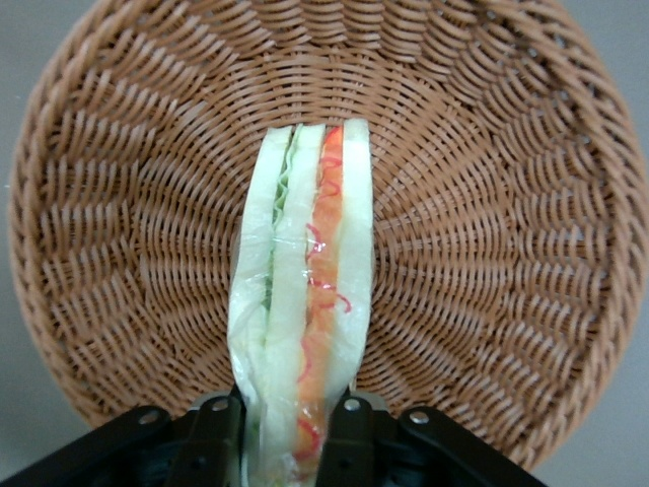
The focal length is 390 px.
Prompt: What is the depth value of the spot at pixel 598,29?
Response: about 20.2 centimeters

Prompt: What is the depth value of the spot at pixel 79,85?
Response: about 17.4 centimeters

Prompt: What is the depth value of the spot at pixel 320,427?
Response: about 12.5 centimeters

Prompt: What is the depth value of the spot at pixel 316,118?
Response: about 20.5 centimeters

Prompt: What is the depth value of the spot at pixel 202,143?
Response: about 21.3 centimeters

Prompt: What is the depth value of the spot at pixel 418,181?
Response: about 20.8 centimeters

